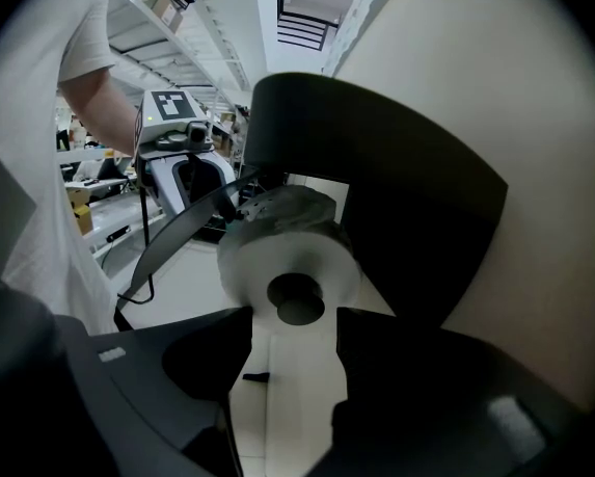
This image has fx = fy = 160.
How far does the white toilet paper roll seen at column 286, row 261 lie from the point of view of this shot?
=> Around 9.1 centimetres
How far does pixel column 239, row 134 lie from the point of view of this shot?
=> Around 278.1 centimetres
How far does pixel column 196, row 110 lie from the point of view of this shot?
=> Around 15.3 centimetres
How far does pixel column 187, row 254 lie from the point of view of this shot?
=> Around 143.5 centimetres
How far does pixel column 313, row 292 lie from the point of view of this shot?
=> Around 8.1 centimetres
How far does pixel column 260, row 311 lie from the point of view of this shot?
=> Around 9.8 centimetres
